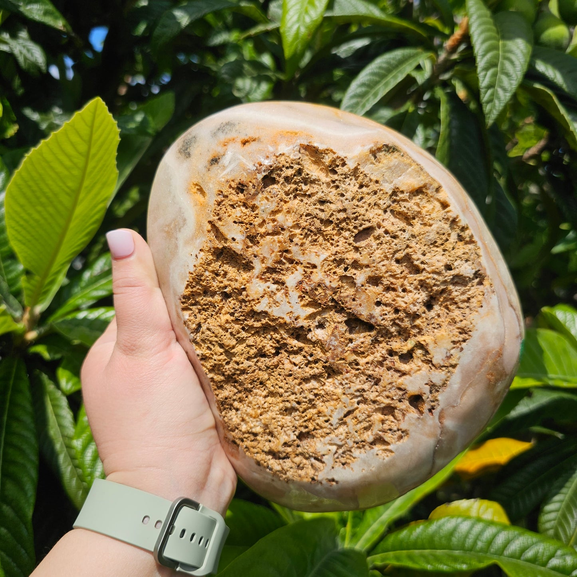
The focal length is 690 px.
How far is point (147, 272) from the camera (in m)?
0.32
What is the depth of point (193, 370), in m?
0.32
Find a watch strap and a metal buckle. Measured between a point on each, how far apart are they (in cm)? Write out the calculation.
Watch strap: pixel (157, 525), depth ≈ 28.7 cm
Metal buckle: pixel (167, 531), depth ≈ 28.5 cm
Gap across the image ≈ 0.5 cm
Depth gap = 28.7 − 28.5 = 0.2 cm
Total distance = √(gap across the image² + depth gap²) = √(0.5² + 0.2²) = 0.5 cm
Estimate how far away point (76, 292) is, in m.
0.39
